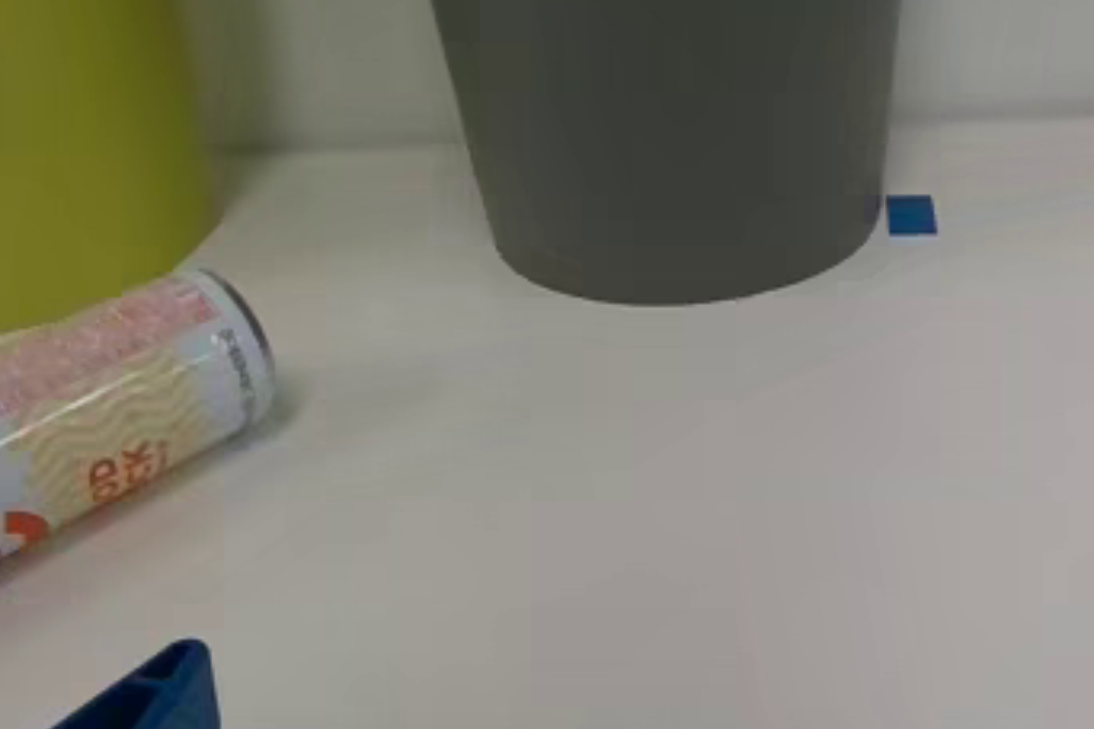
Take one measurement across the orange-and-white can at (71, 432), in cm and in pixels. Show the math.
Actual size ≈ 5.2 cm
Opposite edges: (20, 336), (109, 503)
Size in pixels = √((109 - 20)² + (503 - 336)²) = 189 px
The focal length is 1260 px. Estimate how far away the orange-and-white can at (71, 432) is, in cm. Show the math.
Distance = focal length · actual size / size in pixels = 1260 · 5.2 / 189 = 34.7 cm
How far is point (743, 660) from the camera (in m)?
0.292
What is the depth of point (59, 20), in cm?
43.7
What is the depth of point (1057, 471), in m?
0.348
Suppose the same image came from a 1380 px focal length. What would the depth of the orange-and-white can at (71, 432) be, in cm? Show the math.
Distance = focal length · actual size / size in pixels = 1380 · 5.2 / 189 = 38.0 cm
